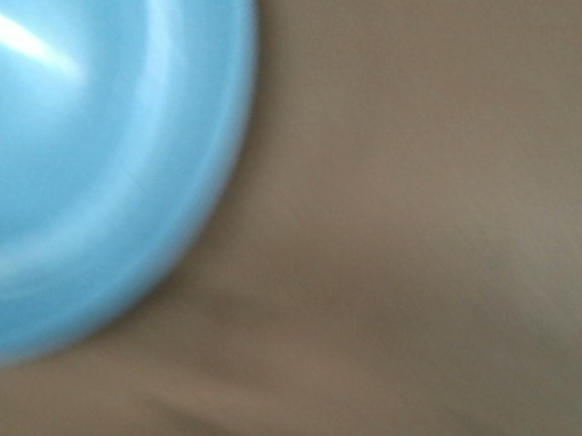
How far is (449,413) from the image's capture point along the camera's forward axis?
21.0 cm

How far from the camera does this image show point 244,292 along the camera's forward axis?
7.94 inches

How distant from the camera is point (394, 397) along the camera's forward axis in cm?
20.8

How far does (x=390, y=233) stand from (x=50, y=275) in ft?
0.364

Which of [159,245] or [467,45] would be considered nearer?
[159,245]

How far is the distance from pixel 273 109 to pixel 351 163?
3.1cm

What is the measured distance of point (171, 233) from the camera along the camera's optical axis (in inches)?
7.05

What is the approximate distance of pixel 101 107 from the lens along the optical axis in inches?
7.36

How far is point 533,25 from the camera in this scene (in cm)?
20.0

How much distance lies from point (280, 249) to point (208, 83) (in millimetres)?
58

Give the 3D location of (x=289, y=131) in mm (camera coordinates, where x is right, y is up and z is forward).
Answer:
(-1, 28, 198)

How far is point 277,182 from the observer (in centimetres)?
19.9

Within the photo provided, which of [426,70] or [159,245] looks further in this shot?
[426,70]

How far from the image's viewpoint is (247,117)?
0.643 ft

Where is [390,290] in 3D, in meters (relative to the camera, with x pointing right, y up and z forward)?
(0.033, -0.025, 0.205)

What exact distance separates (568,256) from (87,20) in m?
0.175

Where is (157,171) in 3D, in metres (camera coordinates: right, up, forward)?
(-0.041, 0.014, 0.184)

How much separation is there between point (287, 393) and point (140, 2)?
0.135 meters

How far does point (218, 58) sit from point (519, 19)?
99 millimetres

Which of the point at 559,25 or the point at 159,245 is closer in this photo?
the point at 159,245

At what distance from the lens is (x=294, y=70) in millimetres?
196
